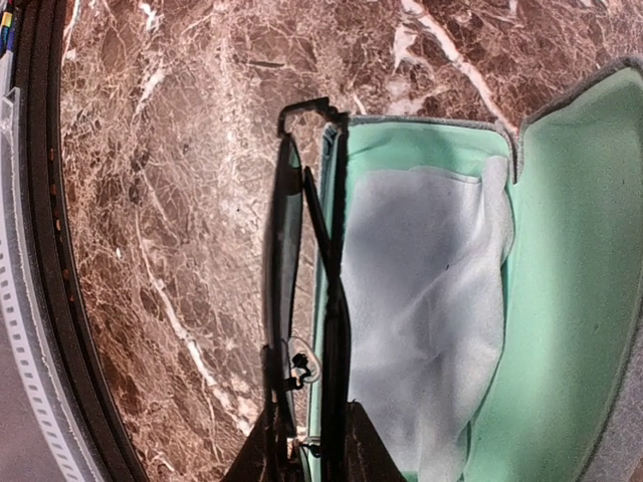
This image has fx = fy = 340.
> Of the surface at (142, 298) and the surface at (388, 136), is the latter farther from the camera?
No
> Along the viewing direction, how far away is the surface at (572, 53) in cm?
10.2 centimeters
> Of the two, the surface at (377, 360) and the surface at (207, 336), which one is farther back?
The surface at (207, 336)
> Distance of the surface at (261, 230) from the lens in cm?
14.1 centimeters
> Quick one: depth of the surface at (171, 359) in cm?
15.9 centimeters
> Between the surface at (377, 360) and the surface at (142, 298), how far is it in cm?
11.9 centimeters
